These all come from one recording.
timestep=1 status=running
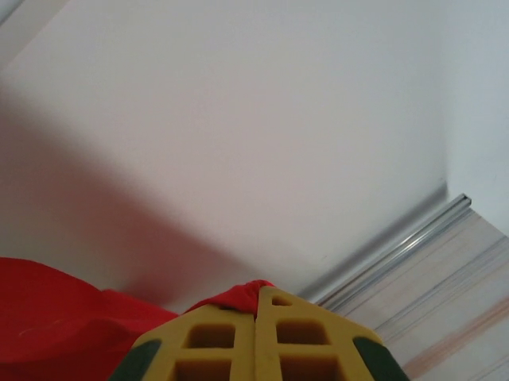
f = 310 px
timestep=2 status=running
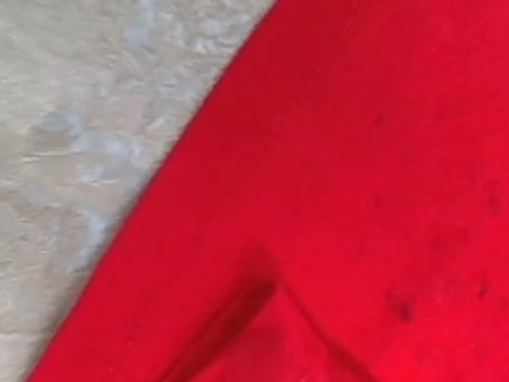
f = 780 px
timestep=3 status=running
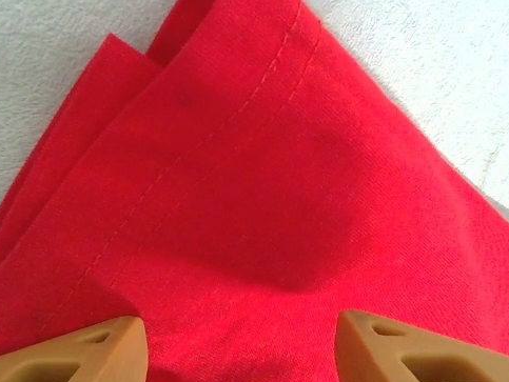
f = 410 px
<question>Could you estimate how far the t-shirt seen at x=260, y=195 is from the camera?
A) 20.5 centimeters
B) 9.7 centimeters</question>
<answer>B)</answer>
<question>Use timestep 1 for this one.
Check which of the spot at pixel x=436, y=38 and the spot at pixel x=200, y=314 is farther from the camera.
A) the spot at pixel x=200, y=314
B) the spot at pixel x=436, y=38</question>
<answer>B)</answer>
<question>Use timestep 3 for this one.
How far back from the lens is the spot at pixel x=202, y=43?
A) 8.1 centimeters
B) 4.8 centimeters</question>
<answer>A)</answer>
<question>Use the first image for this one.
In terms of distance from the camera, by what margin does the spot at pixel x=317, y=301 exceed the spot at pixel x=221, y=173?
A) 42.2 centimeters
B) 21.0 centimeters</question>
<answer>A)</answer>
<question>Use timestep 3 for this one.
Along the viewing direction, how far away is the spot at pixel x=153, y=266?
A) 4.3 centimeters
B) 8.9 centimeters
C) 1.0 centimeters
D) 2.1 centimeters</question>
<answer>B)</answer>
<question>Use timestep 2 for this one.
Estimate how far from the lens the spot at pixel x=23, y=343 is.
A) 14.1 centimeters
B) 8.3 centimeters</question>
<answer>A)</answer>
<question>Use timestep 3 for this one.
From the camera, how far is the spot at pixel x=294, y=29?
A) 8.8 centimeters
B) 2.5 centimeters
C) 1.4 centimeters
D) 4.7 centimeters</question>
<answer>A)</answer>
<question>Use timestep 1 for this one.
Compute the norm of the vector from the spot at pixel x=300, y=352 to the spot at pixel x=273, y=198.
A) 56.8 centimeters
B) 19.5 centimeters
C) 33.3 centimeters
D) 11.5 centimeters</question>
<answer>A)</answer>
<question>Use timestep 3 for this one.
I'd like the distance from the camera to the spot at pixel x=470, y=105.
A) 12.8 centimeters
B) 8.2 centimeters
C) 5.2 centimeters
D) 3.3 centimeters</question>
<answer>A)</answer>
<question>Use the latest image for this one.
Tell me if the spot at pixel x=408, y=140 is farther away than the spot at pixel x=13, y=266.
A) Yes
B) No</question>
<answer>A)</answer>
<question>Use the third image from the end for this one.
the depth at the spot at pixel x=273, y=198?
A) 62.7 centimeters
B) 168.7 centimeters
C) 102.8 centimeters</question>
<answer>A)</answer>
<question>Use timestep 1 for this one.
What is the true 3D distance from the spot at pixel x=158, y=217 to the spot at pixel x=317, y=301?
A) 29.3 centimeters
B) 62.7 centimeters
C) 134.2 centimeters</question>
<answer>B)</answer>
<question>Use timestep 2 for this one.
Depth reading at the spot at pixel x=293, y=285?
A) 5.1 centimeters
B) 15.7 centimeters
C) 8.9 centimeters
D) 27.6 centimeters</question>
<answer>B)</answer>
